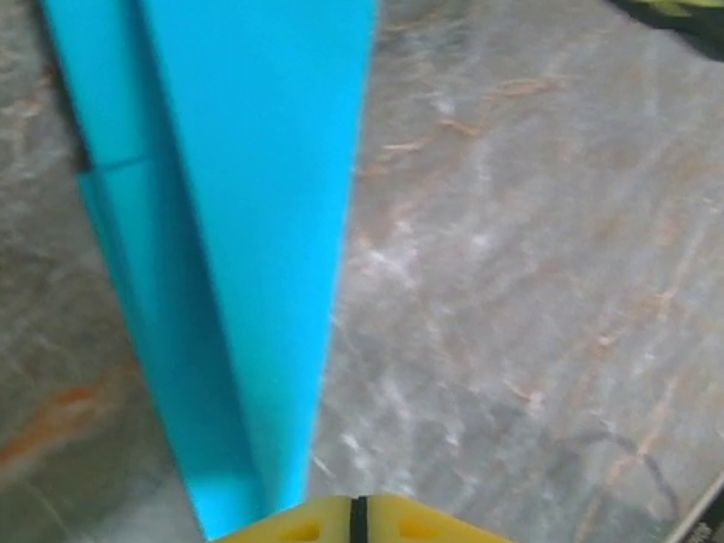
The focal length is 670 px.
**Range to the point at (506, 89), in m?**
0.134 m

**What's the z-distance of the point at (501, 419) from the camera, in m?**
0.168 m

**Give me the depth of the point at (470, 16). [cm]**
12.0 cm

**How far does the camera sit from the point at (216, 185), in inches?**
3.4 in

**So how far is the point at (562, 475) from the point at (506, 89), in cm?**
12.8 cm

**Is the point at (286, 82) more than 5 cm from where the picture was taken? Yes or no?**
Yes

